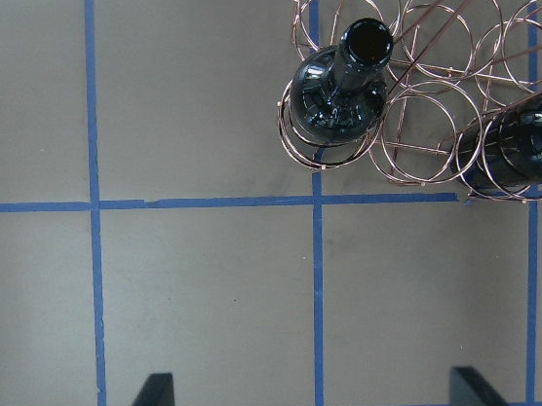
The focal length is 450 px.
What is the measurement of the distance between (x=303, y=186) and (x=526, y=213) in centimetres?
24.7

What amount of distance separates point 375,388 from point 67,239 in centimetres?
38.1

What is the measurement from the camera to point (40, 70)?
492 mm

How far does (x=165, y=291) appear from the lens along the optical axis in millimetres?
499

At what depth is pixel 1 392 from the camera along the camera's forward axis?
508 millimetres

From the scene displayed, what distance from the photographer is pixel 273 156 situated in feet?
1.612

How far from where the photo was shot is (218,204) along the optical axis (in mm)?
495

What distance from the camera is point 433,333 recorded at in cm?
49.5

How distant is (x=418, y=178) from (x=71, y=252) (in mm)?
380

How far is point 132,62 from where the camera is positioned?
1.608 feet

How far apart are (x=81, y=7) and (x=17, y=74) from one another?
101 mm

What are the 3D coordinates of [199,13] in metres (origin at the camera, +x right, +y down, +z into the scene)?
(-0.077, -0.204, 0.487)

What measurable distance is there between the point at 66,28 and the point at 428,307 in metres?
0.497

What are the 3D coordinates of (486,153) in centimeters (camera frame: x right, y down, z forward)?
(18.2, -4.2, 37.6)

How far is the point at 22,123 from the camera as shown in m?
0.495

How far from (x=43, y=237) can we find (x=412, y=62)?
437mm

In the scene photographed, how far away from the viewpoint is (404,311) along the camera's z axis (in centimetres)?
49.5

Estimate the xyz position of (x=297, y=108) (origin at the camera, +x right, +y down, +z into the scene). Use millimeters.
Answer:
(20, -69, 330)
